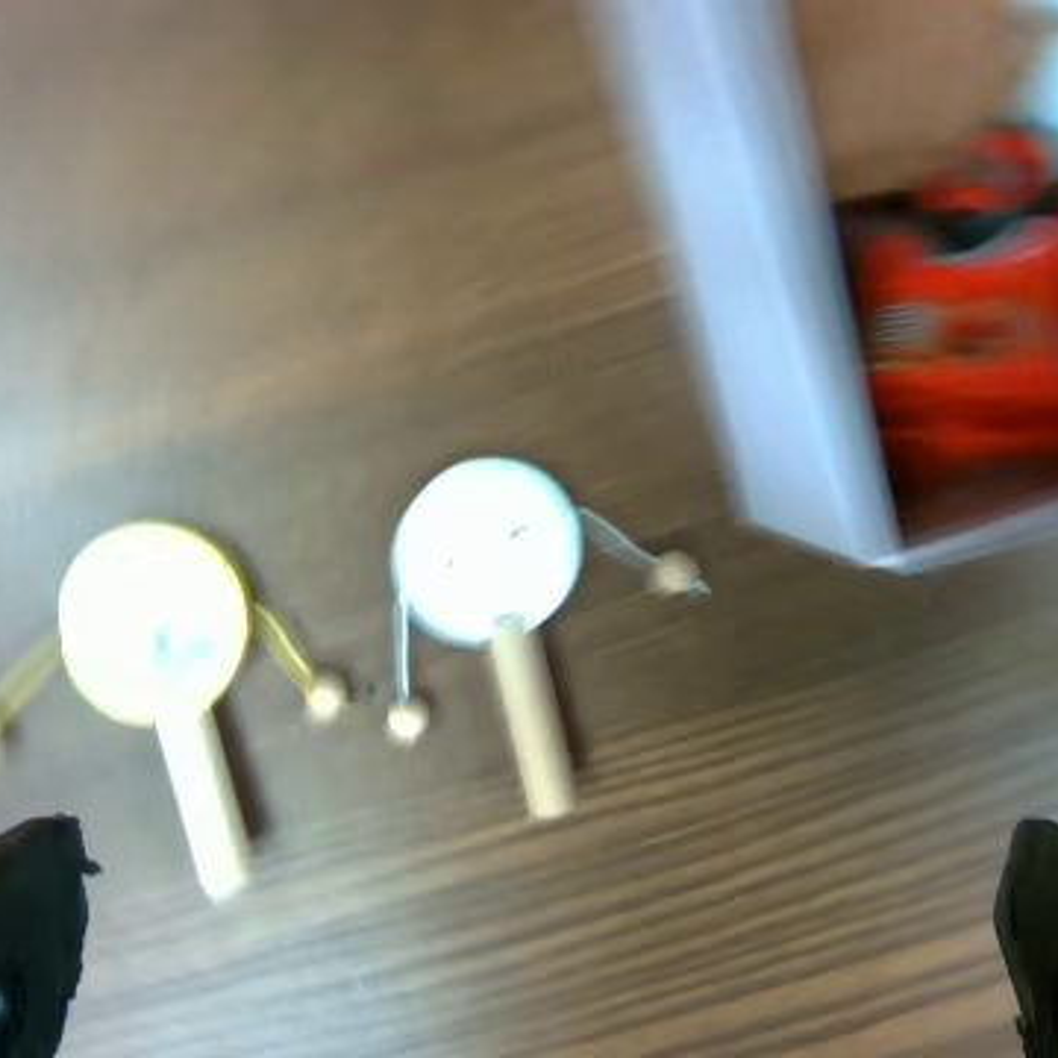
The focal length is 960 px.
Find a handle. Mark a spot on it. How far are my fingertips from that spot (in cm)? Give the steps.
Where the fingertips would meet: pixel (538, 868), depth ≈ 9.5 cm
Handle: pixel (542, 762), depth ≈ 27.0 cm
Forward = object depth - fingertip depth = 27.0 - 9.5 = 17.5 cm
Right of the fingertips ≈ -0.1 cm
Down from the fingertips ≈ 3.2 cm
Total distance = √(forward² + right² + down²) = √(17.5² + (-0.1)² + 3.2²) = 17.8 cm
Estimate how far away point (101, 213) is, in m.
0.260
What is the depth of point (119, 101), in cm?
25.7
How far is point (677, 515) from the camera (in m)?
0.281
